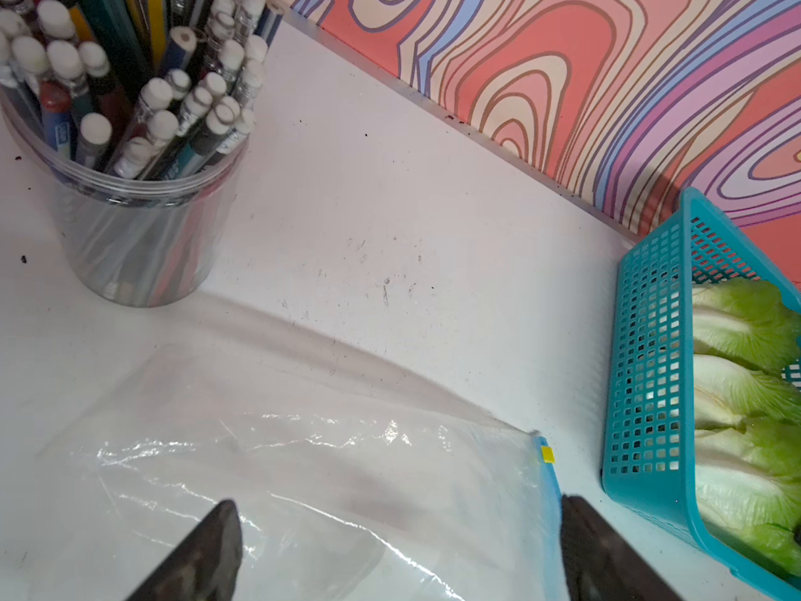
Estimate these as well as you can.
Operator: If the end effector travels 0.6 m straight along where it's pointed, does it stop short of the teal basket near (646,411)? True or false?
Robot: false
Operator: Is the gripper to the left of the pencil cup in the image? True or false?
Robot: false
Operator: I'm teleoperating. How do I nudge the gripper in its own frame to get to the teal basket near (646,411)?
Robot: right: 0.231 m, down: 0.188 m, forward: 0.240 m
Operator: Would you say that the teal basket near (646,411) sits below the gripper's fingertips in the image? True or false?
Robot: false
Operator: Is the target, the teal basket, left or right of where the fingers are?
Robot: right
